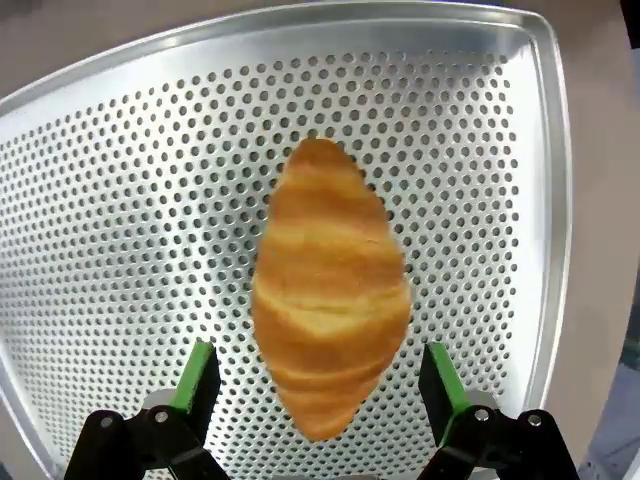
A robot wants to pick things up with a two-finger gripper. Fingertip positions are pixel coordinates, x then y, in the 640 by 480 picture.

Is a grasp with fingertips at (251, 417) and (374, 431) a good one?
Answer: No

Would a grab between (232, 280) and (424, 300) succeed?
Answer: Yes

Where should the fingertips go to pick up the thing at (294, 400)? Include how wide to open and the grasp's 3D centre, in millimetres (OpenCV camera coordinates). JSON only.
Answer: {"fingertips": [[231, 306], [425, 308]], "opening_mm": 89, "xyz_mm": [4, 27, 160]}

